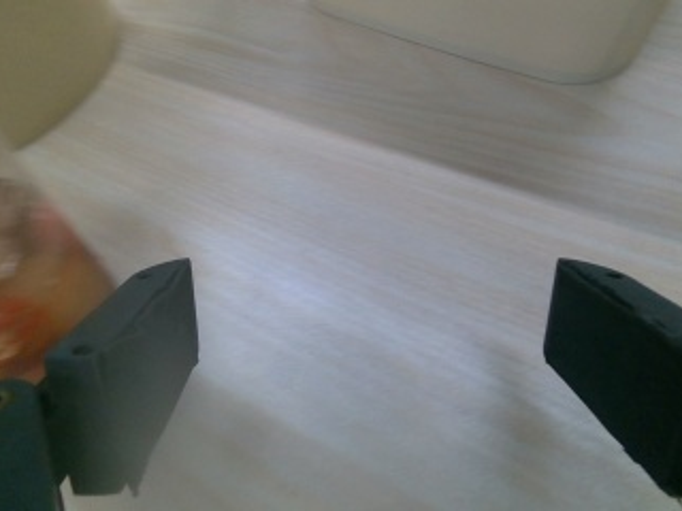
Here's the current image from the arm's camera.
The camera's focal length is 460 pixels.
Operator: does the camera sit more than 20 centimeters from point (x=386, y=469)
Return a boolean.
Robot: false
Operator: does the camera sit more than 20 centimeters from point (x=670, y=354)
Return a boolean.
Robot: false
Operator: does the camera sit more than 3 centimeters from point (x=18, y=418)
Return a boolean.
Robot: true
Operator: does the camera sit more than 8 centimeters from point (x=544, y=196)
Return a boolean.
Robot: true
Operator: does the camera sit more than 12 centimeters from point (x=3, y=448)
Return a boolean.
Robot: false
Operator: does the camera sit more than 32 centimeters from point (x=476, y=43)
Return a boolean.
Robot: false
